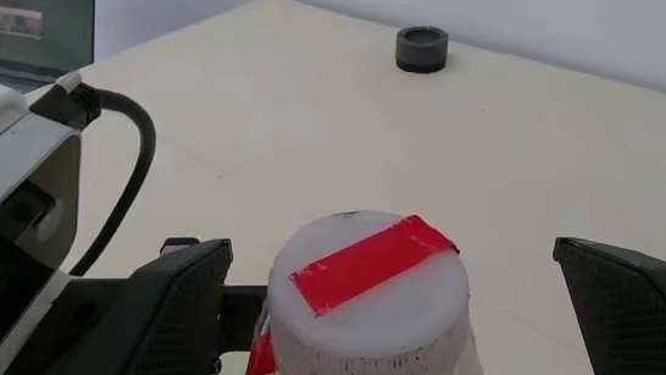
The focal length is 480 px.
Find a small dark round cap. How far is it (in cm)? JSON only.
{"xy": [422, 47], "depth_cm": 56.0}
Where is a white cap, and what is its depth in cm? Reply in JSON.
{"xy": [368, 360], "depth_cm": 8.3}
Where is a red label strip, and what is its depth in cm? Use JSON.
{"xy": [339, 276], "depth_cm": 9.3}
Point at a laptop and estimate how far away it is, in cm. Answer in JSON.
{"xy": [27, 6], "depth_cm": 87.2}
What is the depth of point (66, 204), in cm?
11.7
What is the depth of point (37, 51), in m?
0.883
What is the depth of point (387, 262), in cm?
9.5
